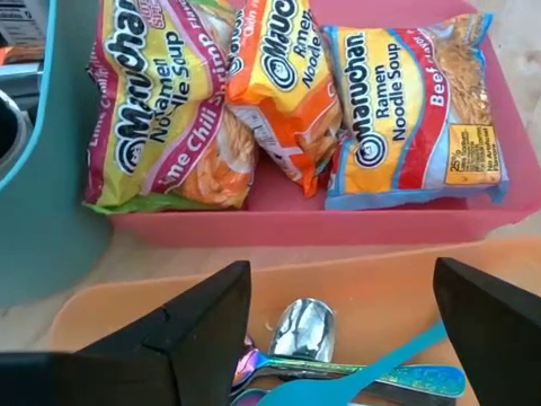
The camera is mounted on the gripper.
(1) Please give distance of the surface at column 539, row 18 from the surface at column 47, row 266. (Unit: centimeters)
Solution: It comes to 49.5 centimeters.
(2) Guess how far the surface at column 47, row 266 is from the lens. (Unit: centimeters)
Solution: Roughly 19.4 centimeters from the viewpoint.
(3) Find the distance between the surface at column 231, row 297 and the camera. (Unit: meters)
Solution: 0.088 meters or so.
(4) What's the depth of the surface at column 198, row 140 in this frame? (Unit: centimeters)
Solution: Somewhere near 20.5 centimeters.
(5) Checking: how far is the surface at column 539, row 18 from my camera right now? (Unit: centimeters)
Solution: The depth is 36.6 centimeters.
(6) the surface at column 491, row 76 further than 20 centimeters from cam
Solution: Yes.
